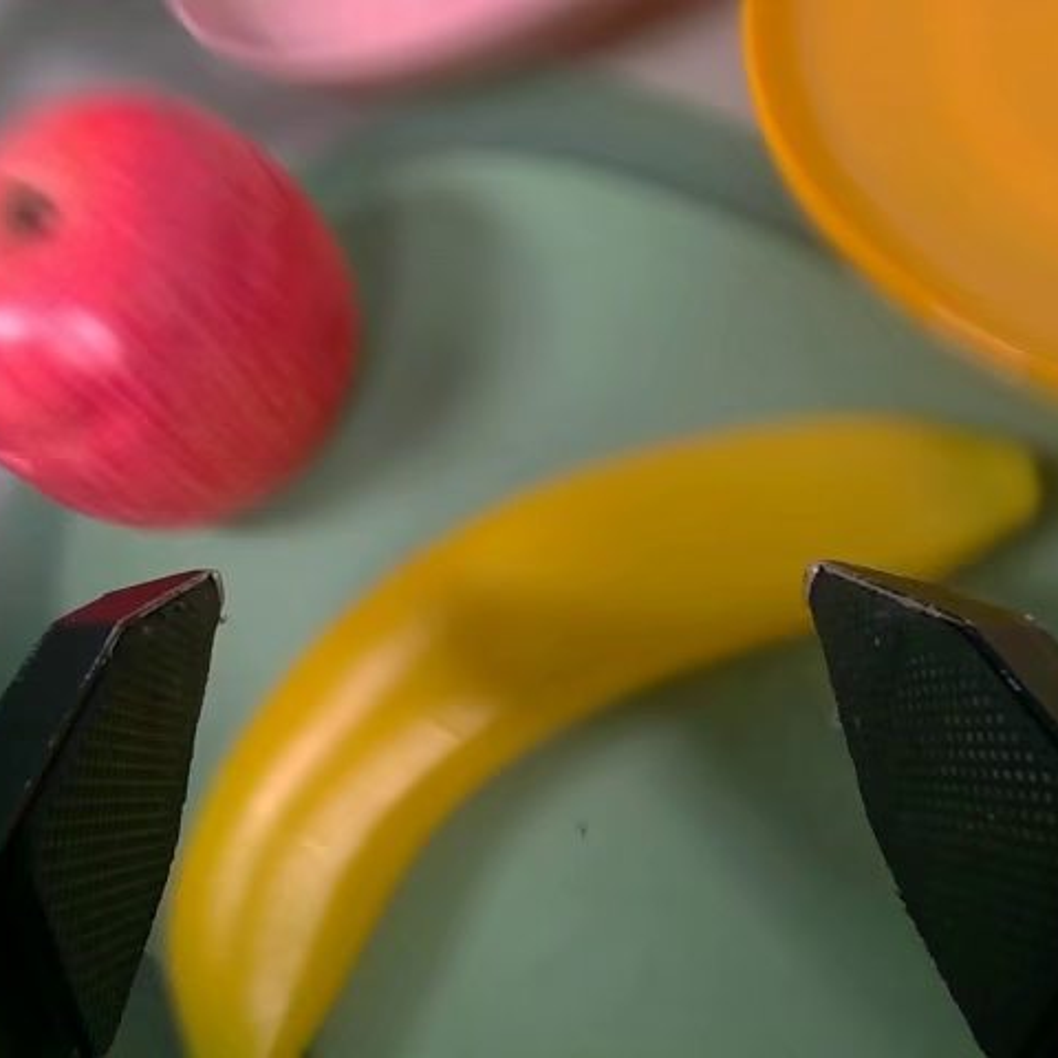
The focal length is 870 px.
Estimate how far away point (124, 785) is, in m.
0.073
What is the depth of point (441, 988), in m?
0.135
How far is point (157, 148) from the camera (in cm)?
13.8
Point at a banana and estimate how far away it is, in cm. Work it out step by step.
Pixel: (646, 567)
Opposite edges: (171, 941), (882, 419)
Size in pixels = √((882 − 171)² + (941 − 419)²) = 882 px
Real size ≈ 13.1 cm
Depth = focal length × real size ÷ size in pixels = 870 × 13.1 ÷ 882 = 12.9 cm
